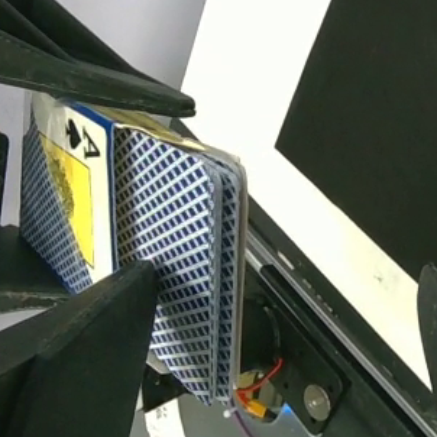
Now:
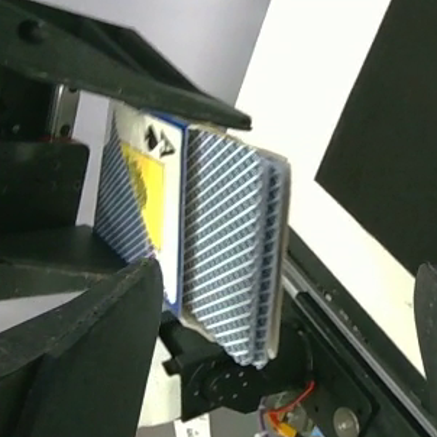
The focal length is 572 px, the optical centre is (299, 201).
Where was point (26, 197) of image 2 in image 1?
out of view
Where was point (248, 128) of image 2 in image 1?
[191, 113]
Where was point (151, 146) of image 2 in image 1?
[73, 144]
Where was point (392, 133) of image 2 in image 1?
[356, 97]
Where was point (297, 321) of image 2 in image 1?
[262, 297]
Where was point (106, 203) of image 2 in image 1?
[30, 204]
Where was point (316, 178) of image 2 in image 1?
[276, 145]
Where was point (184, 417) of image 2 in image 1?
[149, 405]
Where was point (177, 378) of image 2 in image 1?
hidden
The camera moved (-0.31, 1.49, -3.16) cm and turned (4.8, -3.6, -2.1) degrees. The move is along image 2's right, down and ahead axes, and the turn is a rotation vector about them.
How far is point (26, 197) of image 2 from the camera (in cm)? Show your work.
Same point in image 1: out of view, so can't triangulate
Estimated depth: about 23.2 cm
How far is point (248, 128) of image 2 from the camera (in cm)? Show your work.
Same point in image 1: (191, 113)
Lens distortion: small
With the camera's turn undone = (191, 113) rotated by (-4.8, 3.6, 2.1) degrees = (231, 159)
Shift in y = 159 - 128 = 31 px
Pixels from centre = 159 - 201 = -42 px
Depth = (focal length * move down - pixels from centre * move ahead) / shift = (572 * 1.49 - (-42) * (-3.16)) / 31 = (852.28 - 132.72) / 31 = 719.56 / 31 = 23.2 cm
